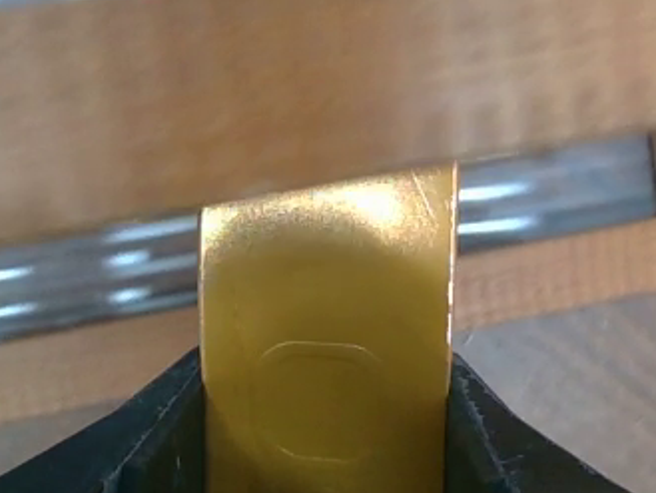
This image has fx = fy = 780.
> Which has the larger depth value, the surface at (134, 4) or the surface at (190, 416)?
the surface at (190, 416)
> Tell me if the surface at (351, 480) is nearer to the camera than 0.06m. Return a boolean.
false
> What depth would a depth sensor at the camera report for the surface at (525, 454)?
0.093m
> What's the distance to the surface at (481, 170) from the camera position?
0.212m
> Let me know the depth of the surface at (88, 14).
0.065m
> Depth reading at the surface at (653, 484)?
0.236m
